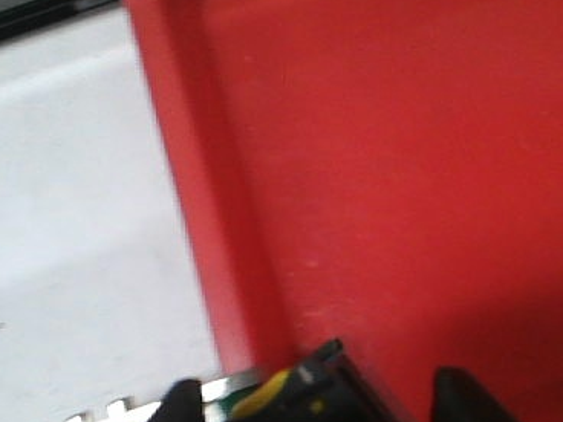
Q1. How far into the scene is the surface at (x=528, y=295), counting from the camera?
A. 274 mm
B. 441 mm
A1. A.

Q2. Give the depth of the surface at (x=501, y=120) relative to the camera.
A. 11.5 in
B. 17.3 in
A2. A.

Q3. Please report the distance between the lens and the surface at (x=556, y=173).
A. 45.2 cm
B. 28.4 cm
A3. B.

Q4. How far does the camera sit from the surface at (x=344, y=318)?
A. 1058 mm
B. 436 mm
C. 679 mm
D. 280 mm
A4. D.

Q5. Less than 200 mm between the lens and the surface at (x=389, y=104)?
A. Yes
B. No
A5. B.

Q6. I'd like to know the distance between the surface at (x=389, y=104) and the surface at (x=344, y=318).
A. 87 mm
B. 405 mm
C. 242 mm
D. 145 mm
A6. A.

